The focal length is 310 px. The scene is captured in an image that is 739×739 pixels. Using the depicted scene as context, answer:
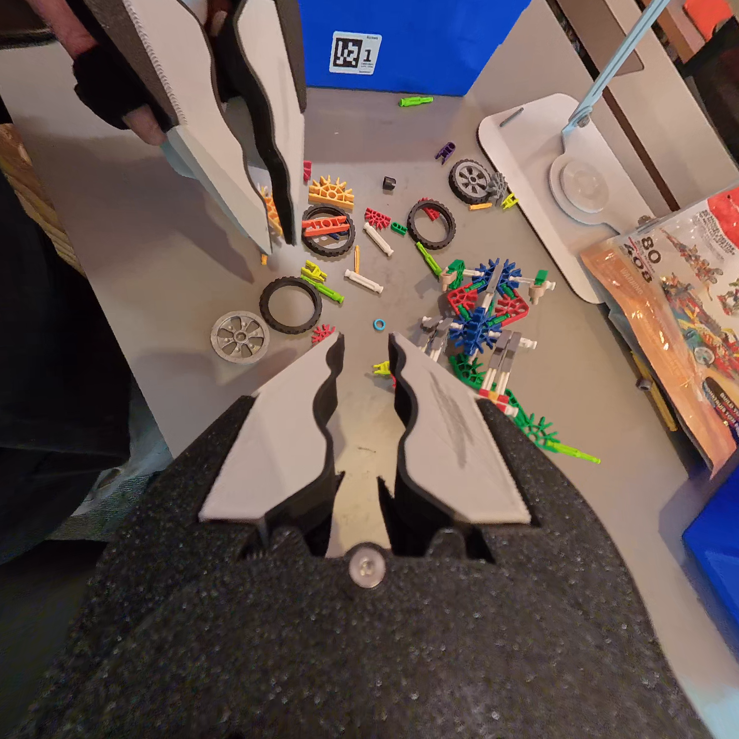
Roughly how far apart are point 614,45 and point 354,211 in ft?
1.549

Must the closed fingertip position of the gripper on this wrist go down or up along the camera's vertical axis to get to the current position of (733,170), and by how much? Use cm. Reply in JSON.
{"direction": "up", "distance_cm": 26.0}

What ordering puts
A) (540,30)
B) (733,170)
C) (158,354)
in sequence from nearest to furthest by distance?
1. (158,354)
2. (540,30)
3. (733,170)

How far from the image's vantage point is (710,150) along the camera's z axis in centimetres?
42.4

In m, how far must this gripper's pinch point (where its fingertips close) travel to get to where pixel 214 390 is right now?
0.126

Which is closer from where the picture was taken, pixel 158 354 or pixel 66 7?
pixel 66 7

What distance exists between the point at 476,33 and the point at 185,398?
376 millimetres

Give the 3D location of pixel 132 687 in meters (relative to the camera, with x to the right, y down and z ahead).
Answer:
(-0.030, 0.040, 0.039)

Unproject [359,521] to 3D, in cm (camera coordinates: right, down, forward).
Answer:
(-0.7, 10.8, 22.0)

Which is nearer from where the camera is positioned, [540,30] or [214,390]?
[214,390]

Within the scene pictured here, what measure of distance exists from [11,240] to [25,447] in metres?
0.116

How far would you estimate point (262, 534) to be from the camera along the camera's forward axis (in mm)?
62

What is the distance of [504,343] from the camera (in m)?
0.216

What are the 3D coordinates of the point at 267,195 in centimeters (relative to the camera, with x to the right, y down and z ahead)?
(-8.1, -13.9, 24.7)

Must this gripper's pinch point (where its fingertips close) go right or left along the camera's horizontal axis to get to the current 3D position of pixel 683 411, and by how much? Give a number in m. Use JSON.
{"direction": "right", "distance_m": 0.292}

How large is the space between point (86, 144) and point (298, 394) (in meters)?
0.277

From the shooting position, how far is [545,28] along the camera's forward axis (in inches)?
15.07

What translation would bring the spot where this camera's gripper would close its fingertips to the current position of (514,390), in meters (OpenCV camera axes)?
(0.127, 0.033, 0.120)

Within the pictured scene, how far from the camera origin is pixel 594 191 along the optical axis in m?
0.331

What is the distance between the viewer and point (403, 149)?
293 millimetres

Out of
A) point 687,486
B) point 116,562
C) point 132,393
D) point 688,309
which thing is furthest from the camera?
point 688,309

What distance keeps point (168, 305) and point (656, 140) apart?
0.591 m

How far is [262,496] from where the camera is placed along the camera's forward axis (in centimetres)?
6.7

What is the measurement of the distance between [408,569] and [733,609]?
407mm

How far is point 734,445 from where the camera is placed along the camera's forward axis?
29.7cm

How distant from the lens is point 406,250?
273 mm

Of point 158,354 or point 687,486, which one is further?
point 687,486
